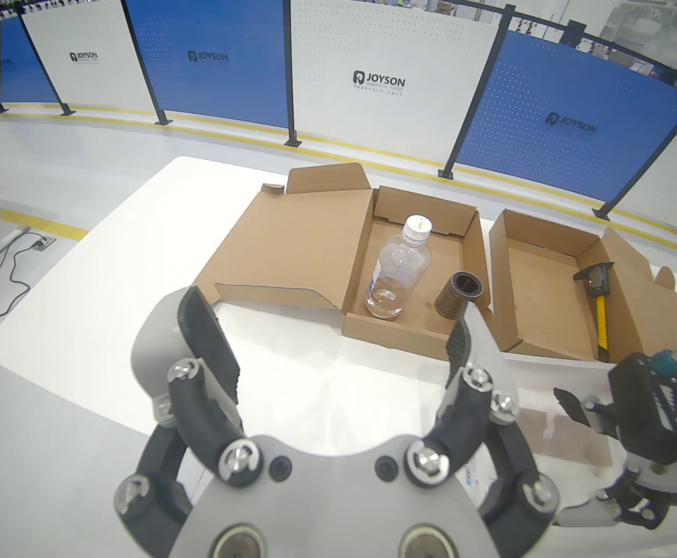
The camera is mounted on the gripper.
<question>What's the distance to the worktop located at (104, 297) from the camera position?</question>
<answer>41.6cm</answer>
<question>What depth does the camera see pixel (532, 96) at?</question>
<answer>165.4cm</answer>
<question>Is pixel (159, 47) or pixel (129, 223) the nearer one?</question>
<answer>pixel (129, 223)</answer>
